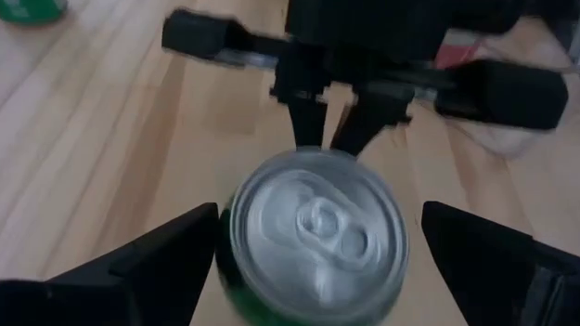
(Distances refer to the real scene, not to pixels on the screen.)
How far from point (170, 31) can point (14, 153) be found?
0.597ft

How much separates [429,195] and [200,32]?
0.205m

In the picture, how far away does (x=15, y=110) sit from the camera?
0.245m

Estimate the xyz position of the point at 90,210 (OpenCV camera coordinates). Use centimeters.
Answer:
(-13.8, 3.3, 20.7)

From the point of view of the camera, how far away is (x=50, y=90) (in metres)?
0.261

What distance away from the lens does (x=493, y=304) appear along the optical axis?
7.4 centimetres

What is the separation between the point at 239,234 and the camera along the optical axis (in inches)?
3.66

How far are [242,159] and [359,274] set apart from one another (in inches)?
6.56

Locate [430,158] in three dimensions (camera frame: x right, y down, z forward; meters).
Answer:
(0.123, -0.004, 0.263)

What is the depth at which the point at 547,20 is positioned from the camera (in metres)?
0.418

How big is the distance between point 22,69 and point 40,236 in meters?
0.173

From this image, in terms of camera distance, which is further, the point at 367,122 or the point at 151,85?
the point at 151,85

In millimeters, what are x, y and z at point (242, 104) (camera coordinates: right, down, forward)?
(-43, -53, 275)

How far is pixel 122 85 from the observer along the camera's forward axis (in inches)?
10.71

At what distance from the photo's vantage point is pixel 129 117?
0.831 ft

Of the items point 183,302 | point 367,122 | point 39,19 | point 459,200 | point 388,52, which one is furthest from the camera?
point 39,19

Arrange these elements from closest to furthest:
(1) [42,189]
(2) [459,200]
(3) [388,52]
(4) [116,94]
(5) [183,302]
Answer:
(5) [183,302] → (3) [388,52] → (1) [42,189] → (2) [459,200] → (4) [116,94]

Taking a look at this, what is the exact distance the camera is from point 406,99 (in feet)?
0.469

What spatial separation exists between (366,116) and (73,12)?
0.353 metres

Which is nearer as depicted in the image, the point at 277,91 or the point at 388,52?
the point at 388,52

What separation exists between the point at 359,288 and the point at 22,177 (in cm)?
24.9

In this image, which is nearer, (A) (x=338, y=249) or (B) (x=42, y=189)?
(A) (x=338, y=249)

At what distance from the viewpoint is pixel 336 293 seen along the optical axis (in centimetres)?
8.8
